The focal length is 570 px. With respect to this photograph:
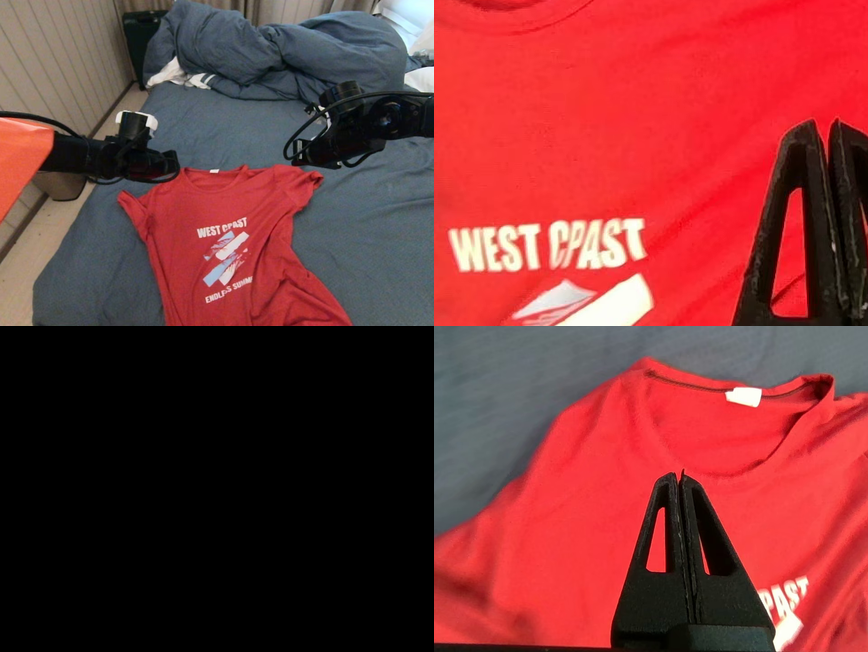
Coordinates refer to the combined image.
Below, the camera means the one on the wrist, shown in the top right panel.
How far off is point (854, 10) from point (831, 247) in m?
0.184

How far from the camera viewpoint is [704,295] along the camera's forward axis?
301 millimetres

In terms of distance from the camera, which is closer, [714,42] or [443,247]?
[714,42]

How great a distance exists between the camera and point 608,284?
1.086 feet

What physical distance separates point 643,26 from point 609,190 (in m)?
0.089

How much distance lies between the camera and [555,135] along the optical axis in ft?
1.081

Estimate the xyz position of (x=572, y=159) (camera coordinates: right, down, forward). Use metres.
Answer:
(-0.041, -0.002, 0.327)

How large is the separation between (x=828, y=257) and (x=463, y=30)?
0.299 meters

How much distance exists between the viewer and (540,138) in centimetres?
33.5

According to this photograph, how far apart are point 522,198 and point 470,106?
0.060m

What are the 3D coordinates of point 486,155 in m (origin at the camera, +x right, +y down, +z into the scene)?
(-0.091, -0.005, 0.354)

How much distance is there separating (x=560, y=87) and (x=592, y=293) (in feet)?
0.380

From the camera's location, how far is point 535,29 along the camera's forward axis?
12.72 inches

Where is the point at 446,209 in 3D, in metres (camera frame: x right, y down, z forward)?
(-0.118, 0.027, 0.375)

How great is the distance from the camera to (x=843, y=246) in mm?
91

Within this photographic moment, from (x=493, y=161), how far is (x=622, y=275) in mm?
100

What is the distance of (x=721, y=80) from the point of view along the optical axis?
0.278 metres

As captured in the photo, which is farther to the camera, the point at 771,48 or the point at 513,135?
the point at 513,135

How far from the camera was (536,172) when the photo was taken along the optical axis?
34.0cm

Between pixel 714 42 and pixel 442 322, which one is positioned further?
pixel 442 322

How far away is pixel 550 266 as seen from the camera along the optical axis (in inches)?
13.71
